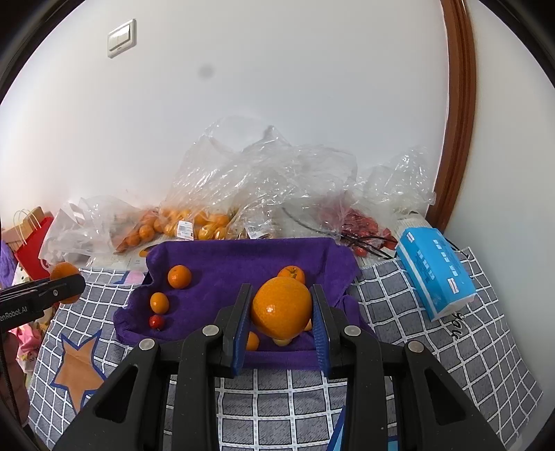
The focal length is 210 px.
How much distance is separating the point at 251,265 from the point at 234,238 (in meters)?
0.07

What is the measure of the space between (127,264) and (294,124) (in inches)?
18.47

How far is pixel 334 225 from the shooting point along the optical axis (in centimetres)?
37.9

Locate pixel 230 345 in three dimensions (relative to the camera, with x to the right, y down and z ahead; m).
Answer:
(-0.019, 0.040, 0.071)

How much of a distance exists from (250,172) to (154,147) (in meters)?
0.26

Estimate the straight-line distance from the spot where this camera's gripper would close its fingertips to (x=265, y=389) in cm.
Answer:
17.3

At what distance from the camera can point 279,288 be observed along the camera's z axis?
104 mm

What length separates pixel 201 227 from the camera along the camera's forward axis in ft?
1.37

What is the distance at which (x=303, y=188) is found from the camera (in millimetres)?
339

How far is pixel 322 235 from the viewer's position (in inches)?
15.16

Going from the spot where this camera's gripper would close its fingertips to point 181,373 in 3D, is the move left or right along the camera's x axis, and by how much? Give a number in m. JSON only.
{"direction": "left", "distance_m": 0.033}

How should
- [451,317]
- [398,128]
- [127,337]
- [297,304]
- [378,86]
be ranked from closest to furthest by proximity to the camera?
[297,304] < [127,337] < [451,317] < [378,86] < [398,128]

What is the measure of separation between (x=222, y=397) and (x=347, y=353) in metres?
0.22

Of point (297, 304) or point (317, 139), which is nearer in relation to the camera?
point (297, 304)

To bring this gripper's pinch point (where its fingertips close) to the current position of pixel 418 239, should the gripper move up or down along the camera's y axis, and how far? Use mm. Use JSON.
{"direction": "up", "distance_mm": 32}

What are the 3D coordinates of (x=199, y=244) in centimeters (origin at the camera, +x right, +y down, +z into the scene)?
(-15.2, 1.6, 37.8)

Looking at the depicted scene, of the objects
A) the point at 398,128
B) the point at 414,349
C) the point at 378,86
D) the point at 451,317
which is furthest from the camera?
the point at 398,128

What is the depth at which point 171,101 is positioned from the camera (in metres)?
0.35

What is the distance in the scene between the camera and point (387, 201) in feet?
1.35

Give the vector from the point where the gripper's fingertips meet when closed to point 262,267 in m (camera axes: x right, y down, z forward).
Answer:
(-0.033, 0.017, 0.235)

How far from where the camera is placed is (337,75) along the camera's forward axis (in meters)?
0.33

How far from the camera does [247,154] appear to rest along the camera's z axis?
39.8 centimetres

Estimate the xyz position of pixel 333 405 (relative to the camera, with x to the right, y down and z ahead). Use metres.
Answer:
(0.060, 0.195, 0.185)

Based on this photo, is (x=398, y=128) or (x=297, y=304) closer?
(x=297, y=304)

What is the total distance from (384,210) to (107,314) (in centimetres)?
59.6

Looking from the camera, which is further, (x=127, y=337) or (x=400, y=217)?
(x=400, y=217)

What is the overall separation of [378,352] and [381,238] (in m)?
0.36
